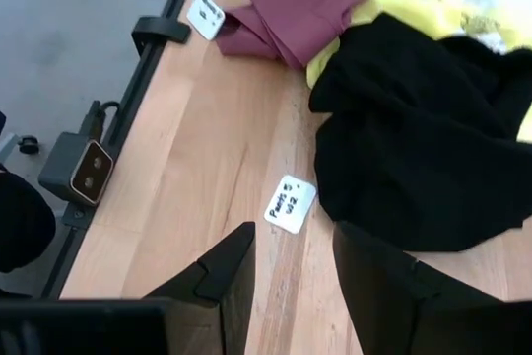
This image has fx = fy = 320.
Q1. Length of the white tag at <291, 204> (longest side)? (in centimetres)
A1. 4.9 cm, roughly.

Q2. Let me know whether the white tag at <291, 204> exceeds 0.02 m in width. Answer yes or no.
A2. yes

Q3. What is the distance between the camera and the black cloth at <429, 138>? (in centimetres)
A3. Roughly 22.8 cm.

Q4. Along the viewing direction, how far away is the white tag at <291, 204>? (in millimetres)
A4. Somewhere near 294 mm.

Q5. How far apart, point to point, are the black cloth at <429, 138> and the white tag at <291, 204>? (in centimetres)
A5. Close to 12.6 cm.

